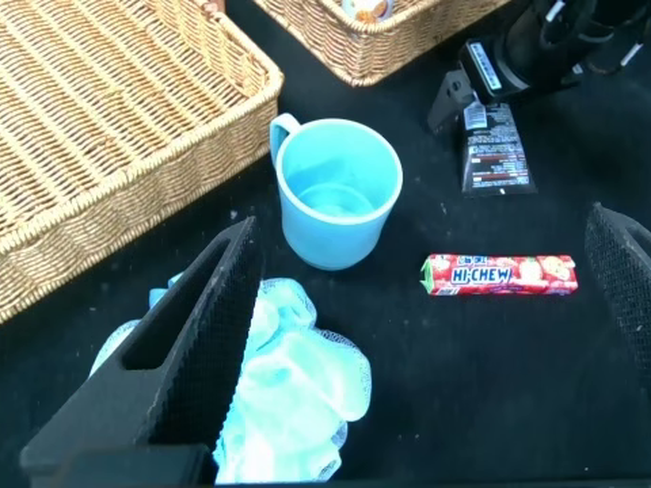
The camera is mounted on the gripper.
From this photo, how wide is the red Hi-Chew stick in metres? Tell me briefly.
From the image, the width of the red Hi-Chew stick is estimated at 0.029 m.

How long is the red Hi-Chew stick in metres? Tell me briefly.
The span of the red Hi-Chew stick along its longest direction is 0.129 m.

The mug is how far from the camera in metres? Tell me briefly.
The estimated depth of the mug from the camera is 0.327 m.

